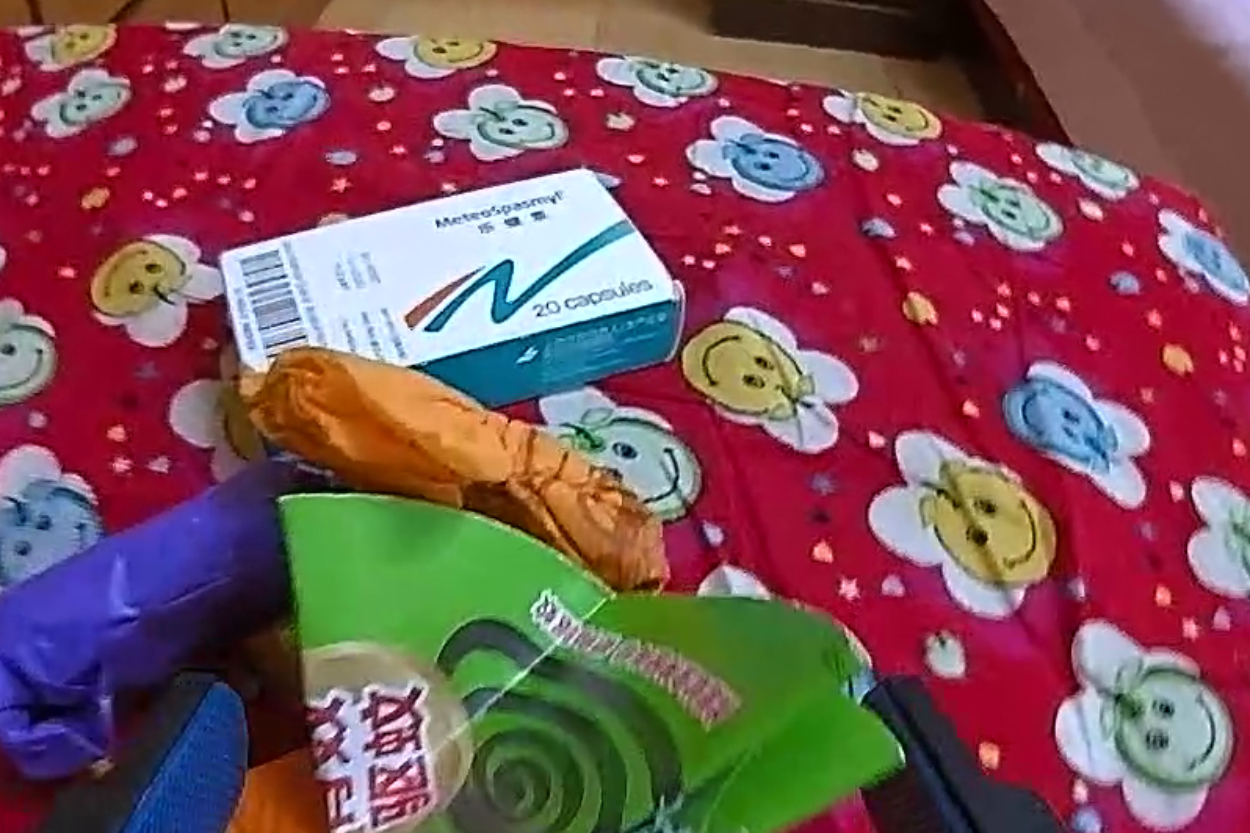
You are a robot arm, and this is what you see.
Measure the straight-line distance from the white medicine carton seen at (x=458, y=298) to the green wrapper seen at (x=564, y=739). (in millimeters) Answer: About 105 millimeters.
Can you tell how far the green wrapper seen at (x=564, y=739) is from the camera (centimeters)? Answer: About 10.7 centimeters from the camera.
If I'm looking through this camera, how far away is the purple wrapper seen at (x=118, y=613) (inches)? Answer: 5.2 inches.
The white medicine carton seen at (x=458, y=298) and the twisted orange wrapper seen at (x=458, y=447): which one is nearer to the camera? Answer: The twisted orange wrapper.
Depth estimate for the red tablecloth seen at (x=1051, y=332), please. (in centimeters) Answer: 21.7 centimeters, roughly.
